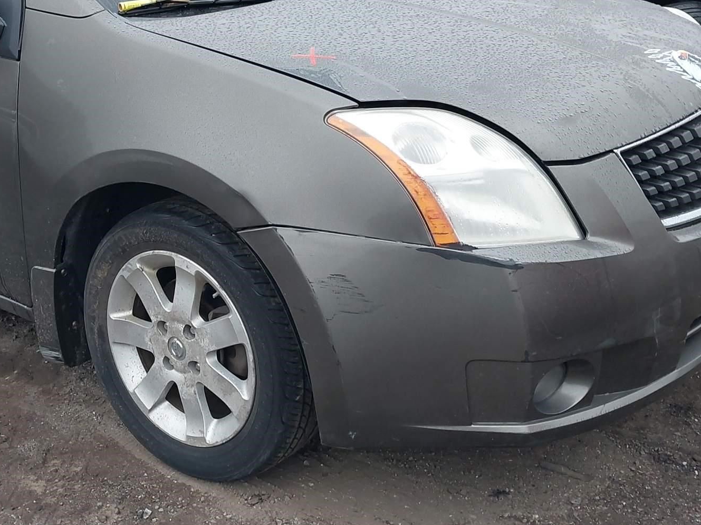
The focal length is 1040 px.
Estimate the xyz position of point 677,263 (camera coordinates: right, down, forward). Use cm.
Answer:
(74, 0, 249)

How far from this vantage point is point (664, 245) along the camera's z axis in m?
2.46

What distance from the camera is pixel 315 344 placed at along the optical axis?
2.41 meters

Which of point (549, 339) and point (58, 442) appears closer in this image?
point (549, 339)

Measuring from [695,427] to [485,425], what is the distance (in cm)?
94

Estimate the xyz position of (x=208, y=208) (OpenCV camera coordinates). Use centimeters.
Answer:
(-35, -13, 253)

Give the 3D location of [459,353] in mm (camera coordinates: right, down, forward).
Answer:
(233, 196, 2346)

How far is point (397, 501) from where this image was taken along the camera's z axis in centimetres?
280

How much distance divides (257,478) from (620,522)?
92 centimetres

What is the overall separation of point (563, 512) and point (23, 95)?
1.78 m

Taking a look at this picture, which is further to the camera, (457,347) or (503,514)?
(503,514)

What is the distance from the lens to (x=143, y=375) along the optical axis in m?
2.84

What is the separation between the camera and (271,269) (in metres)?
2.40

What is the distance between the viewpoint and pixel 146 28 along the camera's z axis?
264 centimetres

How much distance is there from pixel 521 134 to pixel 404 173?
0.98ft

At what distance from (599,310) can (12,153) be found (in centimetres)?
158

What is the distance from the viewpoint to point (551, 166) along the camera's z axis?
94.1 inches

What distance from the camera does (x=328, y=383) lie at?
2.44 m

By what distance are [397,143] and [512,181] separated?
0.27 meters

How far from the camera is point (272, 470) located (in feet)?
9.36
